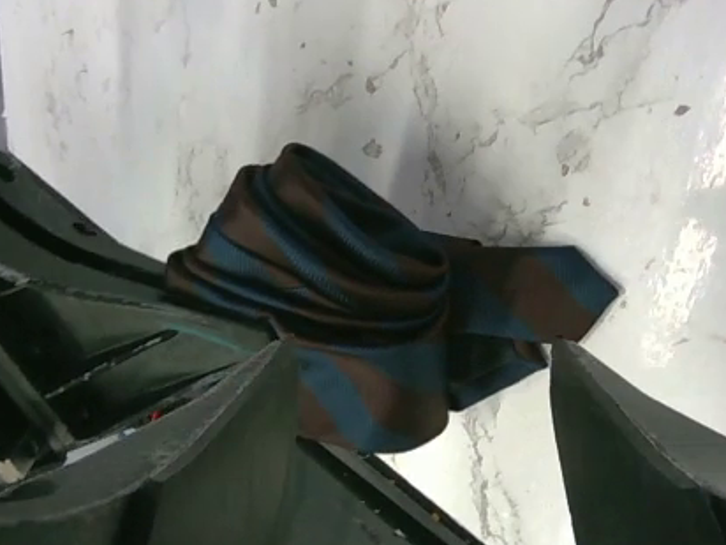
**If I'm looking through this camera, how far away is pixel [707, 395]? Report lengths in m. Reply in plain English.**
Along the camera's viewing axis, pixel [707, 395] is 0.199 m out.

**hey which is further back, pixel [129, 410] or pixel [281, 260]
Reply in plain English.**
When pixel [129, 410] and pixel [281, 260] are compared by camera distance, the farther is pixel [129, 410].

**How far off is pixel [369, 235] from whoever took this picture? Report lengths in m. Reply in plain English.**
Pixel [369, 235] lies at roughly 0.219 m from the camera.

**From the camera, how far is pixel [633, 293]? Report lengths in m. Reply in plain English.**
Pixel [633, 293] has a depth from the camera of 0.210 m.

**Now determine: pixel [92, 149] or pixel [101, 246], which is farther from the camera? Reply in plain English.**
Comparing pixel [92, 149] with pixel [101, 246], the object at greater depth is pixel [92, 149].

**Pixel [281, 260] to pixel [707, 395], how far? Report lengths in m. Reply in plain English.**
In the real scene, pixel [281, 260] and pixel [707, 395] are separated by 0.138 m, point to point.

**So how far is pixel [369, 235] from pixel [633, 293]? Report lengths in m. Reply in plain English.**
The vector from pixel [369, 235] to pixel [633, 293] has a length of 0.086 m.

